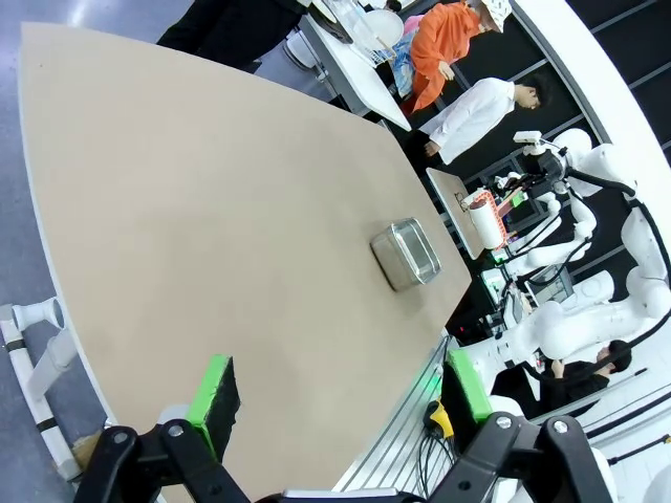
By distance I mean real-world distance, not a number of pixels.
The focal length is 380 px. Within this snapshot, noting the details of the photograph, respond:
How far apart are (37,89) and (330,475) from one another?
484mm

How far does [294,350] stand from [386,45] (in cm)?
185.0

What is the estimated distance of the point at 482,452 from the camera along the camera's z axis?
0.087 m

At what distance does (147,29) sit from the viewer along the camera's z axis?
5.781 feet

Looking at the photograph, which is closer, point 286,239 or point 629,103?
point 286,239

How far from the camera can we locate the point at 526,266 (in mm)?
2001

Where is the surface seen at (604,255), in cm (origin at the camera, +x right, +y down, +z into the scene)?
(338.2, -3.1, 394.1)

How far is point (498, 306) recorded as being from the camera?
204.6 cm

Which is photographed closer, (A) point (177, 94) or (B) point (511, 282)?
(A) point (177, 94)

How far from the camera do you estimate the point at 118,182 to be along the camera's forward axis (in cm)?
30.8

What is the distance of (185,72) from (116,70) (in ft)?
0.405

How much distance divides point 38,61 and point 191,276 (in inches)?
11.23

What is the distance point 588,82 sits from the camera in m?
3.297

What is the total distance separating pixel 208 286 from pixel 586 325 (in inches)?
37.99

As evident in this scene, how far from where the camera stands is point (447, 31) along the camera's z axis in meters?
1.705

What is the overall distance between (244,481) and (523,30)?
5.108m

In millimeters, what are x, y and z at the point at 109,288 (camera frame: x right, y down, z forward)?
(-176, 24, 261)

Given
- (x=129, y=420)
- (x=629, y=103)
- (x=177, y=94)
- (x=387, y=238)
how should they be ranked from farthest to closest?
(x=629, y=103) → (x=387, y=238) → (x=177, y=94) → (x=129, y=420)

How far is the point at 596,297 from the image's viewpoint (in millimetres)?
3734

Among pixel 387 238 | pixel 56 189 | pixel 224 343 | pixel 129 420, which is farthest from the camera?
pixel 387 238

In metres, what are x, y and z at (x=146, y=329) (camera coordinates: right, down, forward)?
(-0.149, 0.057, 0.272)

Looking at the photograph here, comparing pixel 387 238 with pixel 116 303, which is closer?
pixel 116 303

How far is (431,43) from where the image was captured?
1.669m
